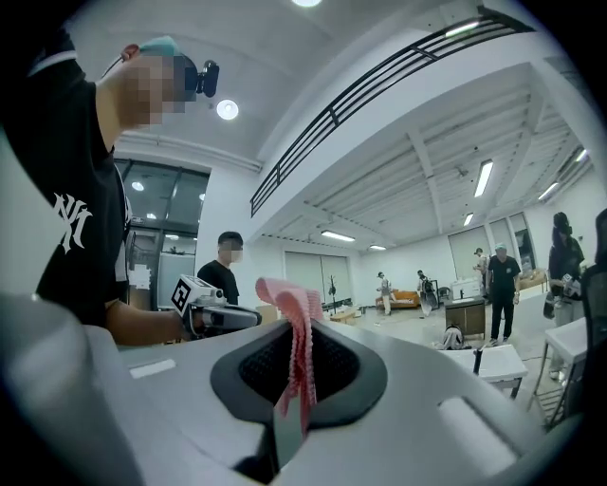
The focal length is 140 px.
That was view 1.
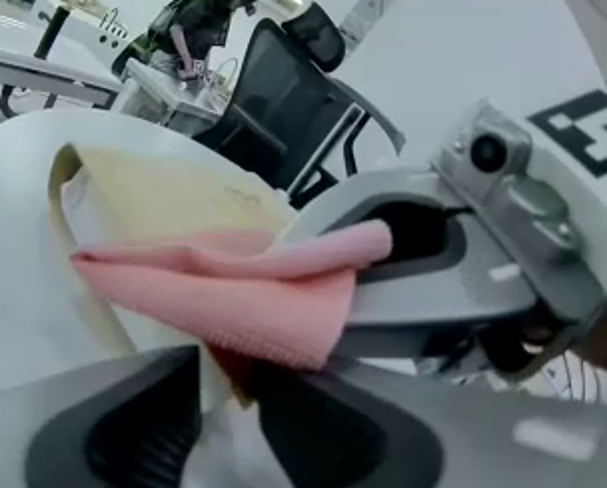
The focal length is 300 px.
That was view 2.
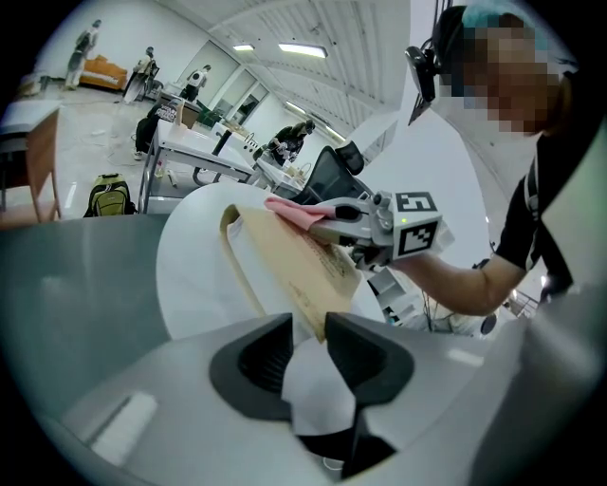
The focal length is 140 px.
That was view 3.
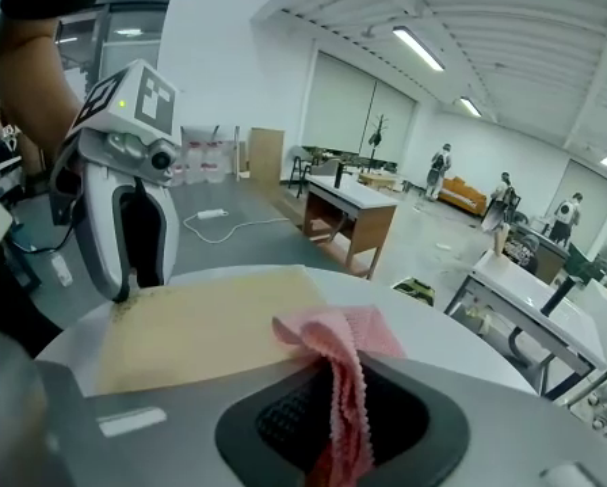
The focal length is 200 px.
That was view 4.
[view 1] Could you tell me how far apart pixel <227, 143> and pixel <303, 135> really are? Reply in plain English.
Measured point to point, pixel <227, 143> and pixel <303, 135> are 2.55 metres apart.
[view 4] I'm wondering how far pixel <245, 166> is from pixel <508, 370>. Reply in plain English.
The distance separating pixel <508, 370> and pixel <245, 166> is roughly 3.88 metres.
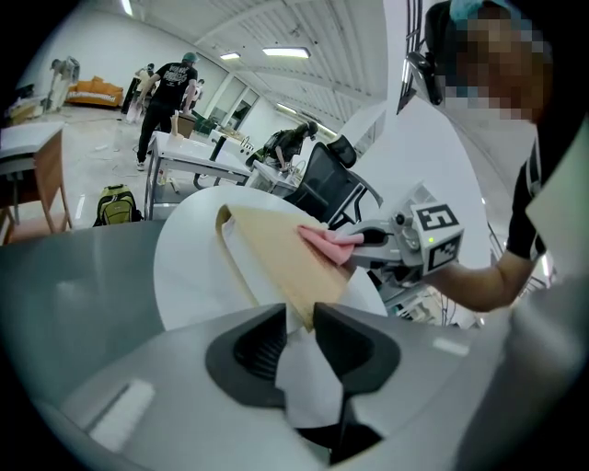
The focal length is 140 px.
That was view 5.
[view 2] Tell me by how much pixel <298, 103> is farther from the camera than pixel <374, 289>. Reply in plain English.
Compared with pixel <374, 289>, pixel <298, 103> is farther from the lens by 1.22 metres.
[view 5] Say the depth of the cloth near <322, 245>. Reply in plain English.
The range from the camera to the cloth near <322, 245> is 0.20 metres.
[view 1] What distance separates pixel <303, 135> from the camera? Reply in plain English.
Pixel <303, 135> has a depth from the camera of 2.22 metres.
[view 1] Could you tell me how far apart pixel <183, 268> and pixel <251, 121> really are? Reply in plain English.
The real-world distance between pixel <183, 268> and pixel <251, 121> is approximately 4.02 metres.
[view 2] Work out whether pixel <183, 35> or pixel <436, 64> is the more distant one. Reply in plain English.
Seen from the camera, of pixel <183, 35> and pixel <436, 64> the further one is pixel <436, 64>.
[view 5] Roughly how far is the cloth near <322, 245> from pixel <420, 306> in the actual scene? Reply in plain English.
A string stretched from the cloth near <322, 245> to pixel <420, 306> would measure 3.20 metres.
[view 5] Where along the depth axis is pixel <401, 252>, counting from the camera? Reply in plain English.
The camera is separated from pixel <401, 252> by 0.17 metres.
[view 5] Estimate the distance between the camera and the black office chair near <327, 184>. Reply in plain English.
The black office chair near <327, 184> lies at roughly 1.29 metres from the camera.
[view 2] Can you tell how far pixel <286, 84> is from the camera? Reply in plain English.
Pixel <286, 84> appears at a camera distance of 1.21 metres.
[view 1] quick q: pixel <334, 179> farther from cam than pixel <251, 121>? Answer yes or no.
no
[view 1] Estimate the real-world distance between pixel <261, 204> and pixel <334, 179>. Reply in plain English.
Taking depth into account, pixel <261, 204> and pixel <334, 179> are 1.99 metres apart.
